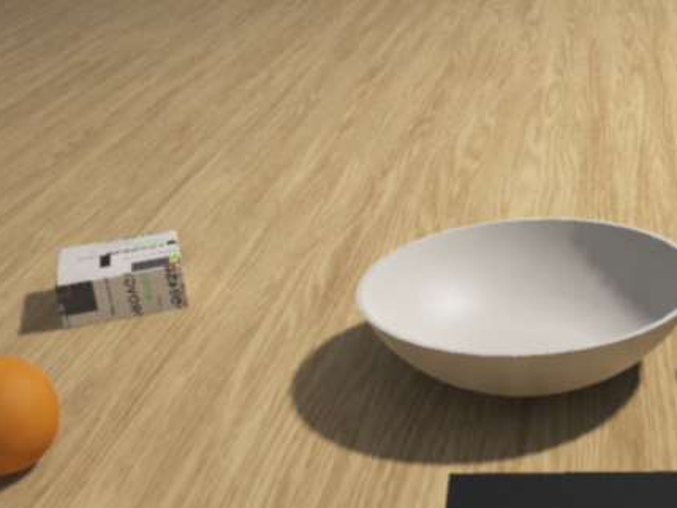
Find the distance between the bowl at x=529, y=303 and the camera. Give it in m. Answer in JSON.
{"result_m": 0.687}
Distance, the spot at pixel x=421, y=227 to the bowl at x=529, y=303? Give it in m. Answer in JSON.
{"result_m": 0.178}
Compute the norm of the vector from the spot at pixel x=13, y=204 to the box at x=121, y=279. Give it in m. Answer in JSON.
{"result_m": 0.322}
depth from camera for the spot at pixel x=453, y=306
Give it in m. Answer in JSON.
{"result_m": 0.684}
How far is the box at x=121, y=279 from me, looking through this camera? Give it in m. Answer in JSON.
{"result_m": 0.749}
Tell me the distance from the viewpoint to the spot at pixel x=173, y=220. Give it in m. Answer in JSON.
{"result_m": 0.932}
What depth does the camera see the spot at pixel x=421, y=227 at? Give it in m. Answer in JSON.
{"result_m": 0.850}
